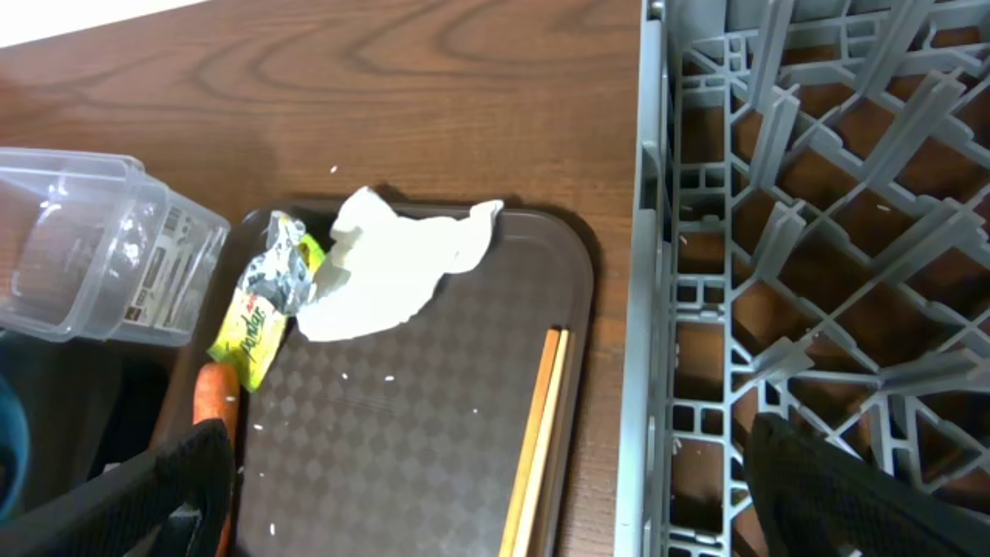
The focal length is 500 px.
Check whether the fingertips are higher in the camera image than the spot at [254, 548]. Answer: Yes.
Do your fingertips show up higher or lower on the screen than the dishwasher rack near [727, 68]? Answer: The fingertips are lower in the camera image.
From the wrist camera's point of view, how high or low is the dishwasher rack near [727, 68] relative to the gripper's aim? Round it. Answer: Target offset 0.06 m up.
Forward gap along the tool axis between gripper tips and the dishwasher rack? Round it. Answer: 0.25 m more.
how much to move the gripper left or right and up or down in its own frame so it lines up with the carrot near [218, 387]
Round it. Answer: The gripper should go 0.19 m to the left and 0.15 m down.
